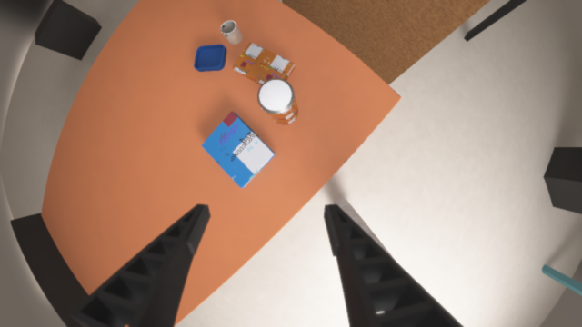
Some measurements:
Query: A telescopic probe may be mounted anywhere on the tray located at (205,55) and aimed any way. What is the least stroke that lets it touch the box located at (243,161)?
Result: 10.6 cm
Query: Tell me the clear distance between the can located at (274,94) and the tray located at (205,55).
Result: 14.3 cm
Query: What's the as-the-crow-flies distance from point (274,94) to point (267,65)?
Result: 14.5 cm
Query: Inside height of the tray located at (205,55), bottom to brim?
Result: 1.3 cm
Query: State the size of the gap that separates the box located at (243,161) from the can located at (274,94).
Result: 4.4 cm
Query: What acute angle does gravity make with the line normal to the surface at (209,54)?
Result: 0 degrees
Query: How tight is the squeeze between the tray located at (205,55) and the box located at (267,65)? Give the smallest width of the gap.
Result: 3.0 cm
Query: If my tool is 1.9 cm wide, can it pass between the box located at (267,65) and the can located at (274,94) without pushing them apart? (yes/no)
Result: no
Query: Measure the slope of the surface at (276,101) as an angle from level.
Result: 0 degrees
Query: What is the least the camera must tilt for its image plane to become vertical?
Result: 85 degrees
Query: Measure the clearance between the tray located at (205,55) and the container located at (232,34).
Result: 1.4 cm
